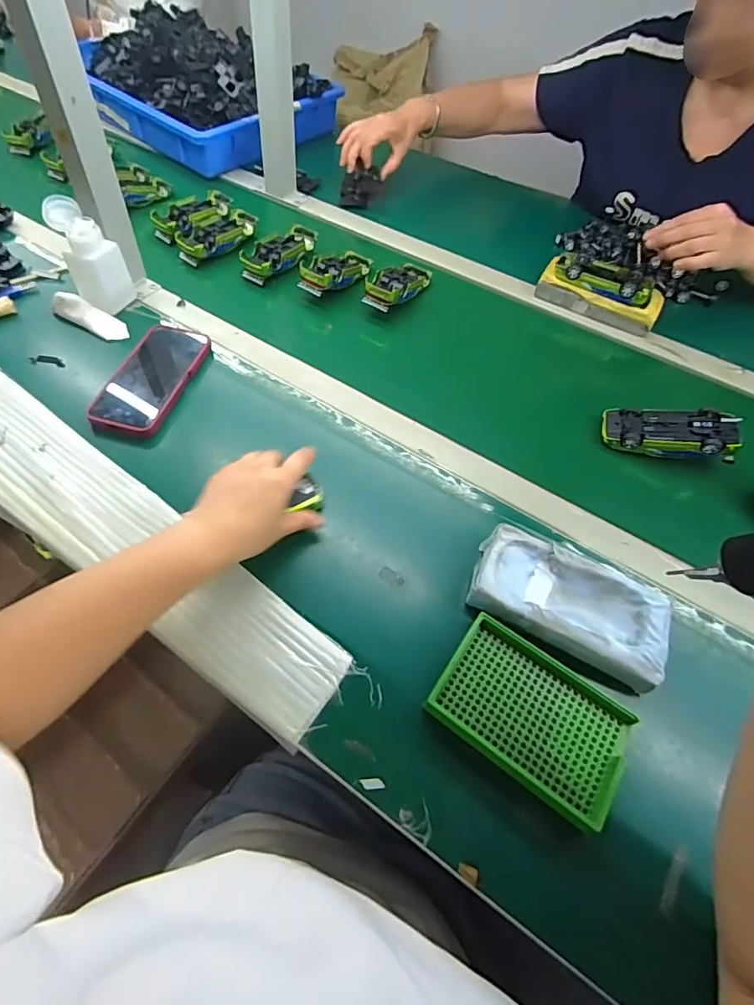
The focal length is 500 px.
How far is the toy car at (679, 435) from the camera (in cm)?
56.7
